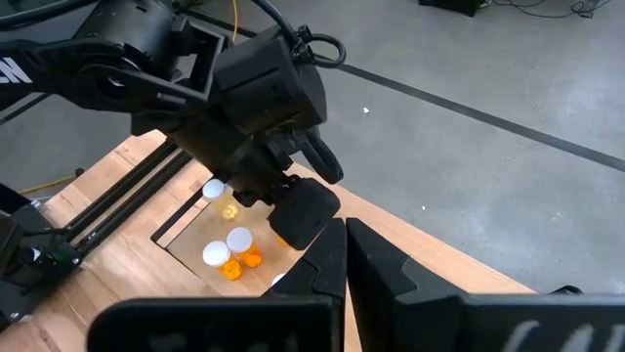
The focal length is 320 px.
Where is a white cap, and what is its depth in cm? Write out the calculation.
Location: (239, 236)
Opposite edges: (227, 240), (252, 240)
Size in pixels = 252 - 227 = 25 px
Physical size ~ 2.6 cm
Depth = focal length * physical size / size in pixels = 320 * 2.6 / 25 = 33.3 cm
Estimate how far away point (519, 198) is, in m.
1.471
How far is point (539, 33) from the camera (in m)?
2.154
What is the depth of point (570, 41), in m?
2.077
